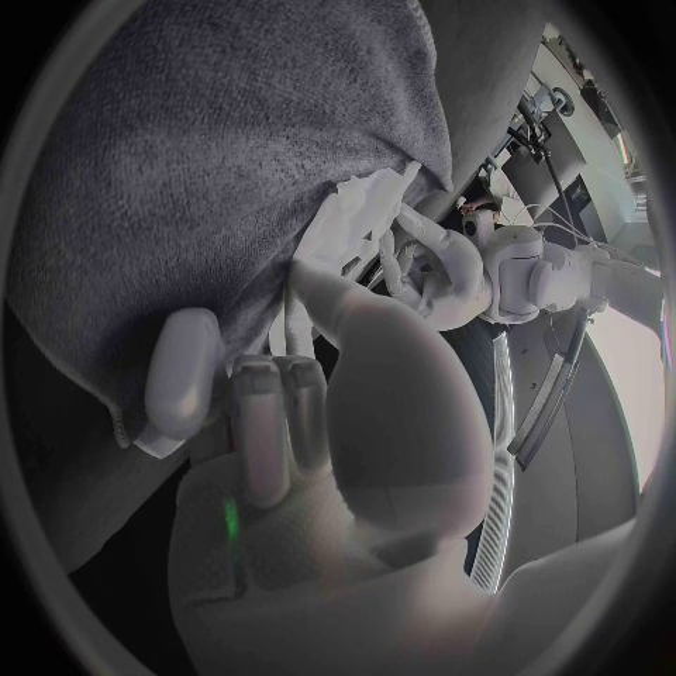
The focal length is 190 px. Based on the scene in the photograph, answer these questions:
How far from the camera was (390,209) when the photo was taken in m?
0.147

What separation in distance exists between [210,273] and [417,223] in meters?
0.175

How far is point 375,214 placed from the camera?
139mm

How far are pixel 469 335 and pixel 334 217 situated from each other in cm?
194.8

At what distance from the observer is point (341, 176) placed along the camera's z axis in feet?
0.253

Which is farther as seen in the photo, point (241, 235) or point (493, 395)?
point (493, 395)

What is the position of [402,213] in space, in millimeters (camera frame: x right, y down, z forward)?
(67, -96, 162)

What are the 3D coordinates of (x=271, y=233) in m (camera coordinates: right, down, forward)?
(-0.027, -0.036, 0.075)

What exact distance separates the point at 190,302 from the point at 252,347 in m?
0.104

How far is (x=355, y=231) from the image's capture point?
5.51 inches

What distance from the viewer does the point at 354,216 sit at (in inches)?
4.72

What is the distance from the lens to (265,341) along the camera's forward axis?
0.593 feet

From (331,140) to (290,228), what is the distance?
0.037 m

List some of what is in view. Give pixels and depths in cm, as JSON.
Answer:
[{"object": "mat", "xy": [213, 169], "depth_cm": 3.6}, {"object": "mask", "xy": [354, 211], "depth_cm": 11.5}]

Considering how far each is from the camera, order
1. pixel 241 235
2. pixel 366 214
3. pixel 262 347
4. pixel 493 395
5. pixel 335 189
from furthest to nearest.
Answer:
1. pixel 493 395
2. pixel 262 347
3. pixel 366 214
4. pixel 335 189
5. pixel 241 235

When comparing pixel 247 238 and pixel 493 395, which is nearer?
pixel 247 238

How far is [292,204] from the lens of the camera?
0.075 m

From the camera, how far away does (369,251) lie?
0.196 m
